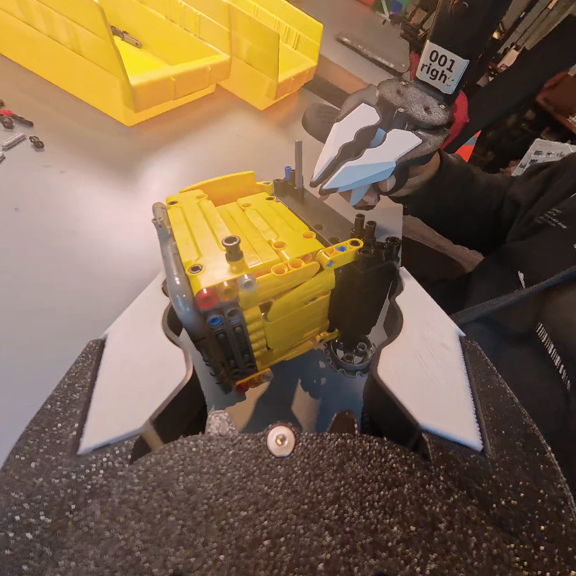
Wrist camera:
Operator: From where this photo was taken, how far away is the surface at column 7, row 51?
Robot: about 26.3 centimeters
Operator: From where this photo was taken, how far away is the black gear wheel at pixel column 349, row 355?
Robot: about 15.3 centimeters
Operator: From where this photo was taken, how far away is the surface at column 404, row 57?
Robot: about 85.5 centimeters
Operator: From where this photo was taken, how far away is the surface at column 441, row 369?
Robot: about 7.3 centimeters
